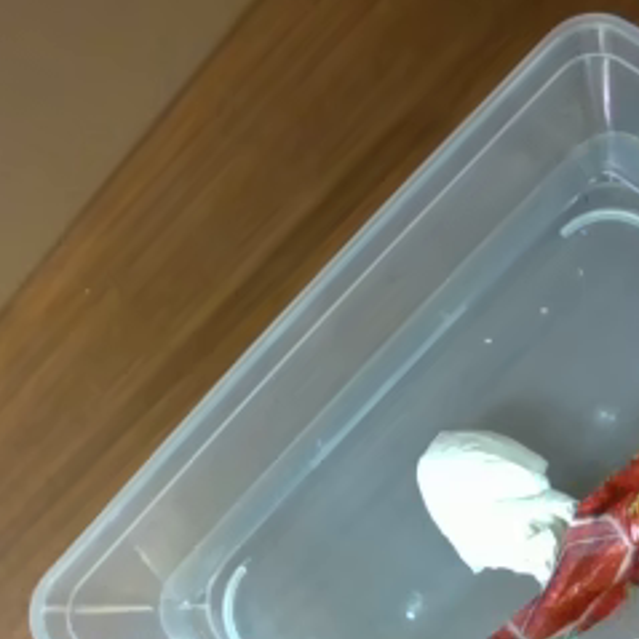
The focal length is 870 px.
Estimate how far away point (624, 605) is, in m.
0.361
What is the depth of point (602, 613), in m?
0.358
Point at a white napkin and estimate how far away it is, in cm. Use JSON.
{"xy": [485, 503], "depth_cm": 35.0}
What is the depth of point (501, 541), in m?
0.355
